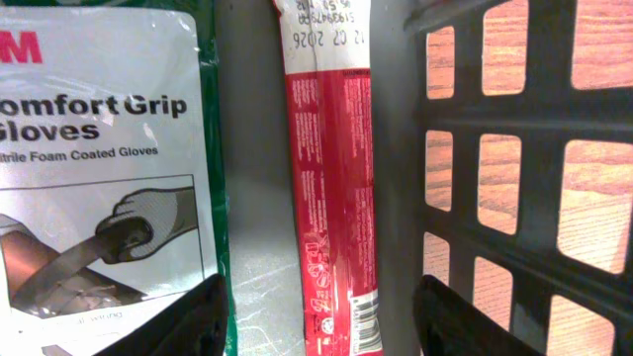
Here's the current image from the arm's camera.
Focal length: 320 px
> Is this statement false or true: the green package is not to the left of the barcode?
False
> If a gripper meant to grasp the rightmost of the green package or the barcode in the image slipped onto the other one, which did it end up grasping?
The green package
